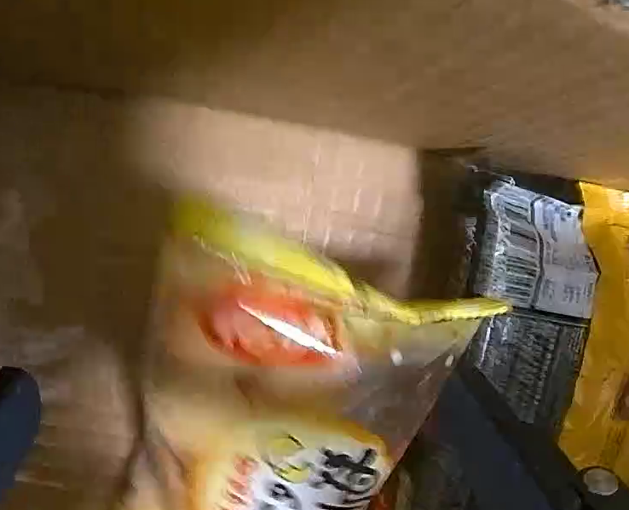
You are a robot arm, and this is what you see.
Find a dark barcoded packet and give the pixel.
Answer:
(531,290)
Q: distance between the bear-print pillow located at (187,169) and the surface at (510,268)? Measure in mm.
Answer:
can't see any bear-print pillow
